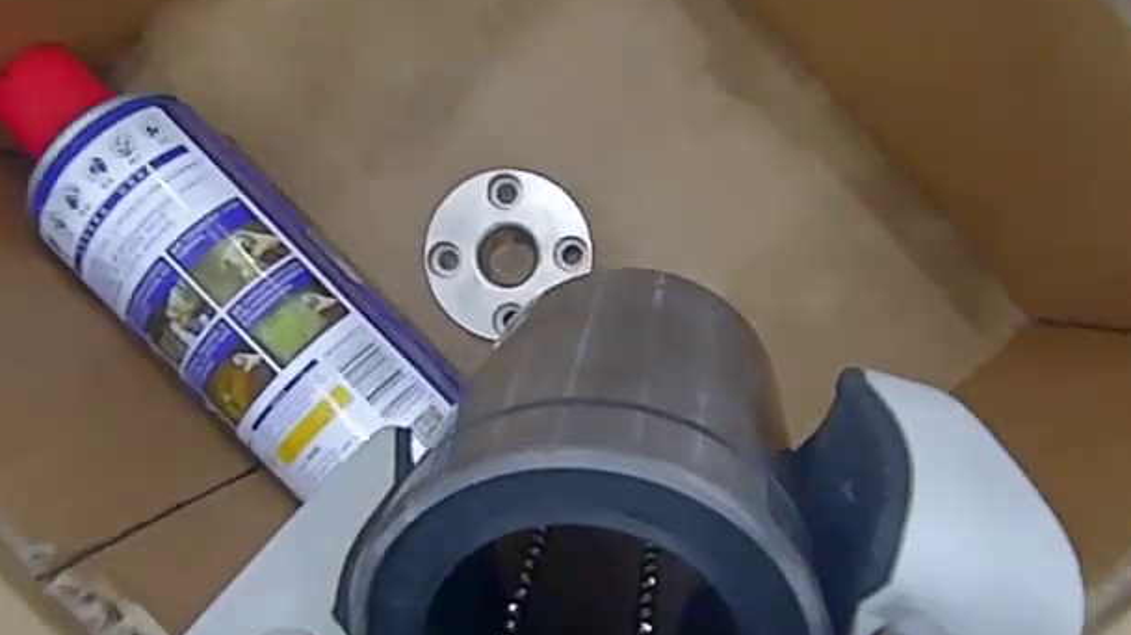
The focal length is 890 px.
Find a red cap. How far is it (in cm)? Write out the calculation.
Position in the image: (43, 86)
Edges: (3, 126), (81, 62)
Span in the image = √((81 − 3)² + (126 − 62)²) = 101 px
Real span ≈ 3.2 cm
Depth = focal length × real span / span in the image = 890 × 3.2 / 101 = 28.2 cm
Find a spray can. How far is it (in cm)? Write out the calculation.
Position in the image: (168, 221)
Edges: (137, 334), (281, 192)
Span in the image = √((281 − 137)² + (334 − 192)²) = 202 px
Real span ≈ 6.2 cm
Depth = focal length × real span / span in the image = 890 × 6.2 / 202 = 27.3 cm
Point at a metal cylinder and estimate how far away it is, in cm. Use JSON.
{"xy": [587, 622], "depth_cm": 11.6}
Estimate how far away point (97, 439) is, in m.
0.24
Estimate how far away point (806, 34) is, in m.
0.27
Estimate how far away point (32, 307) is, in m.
0.26
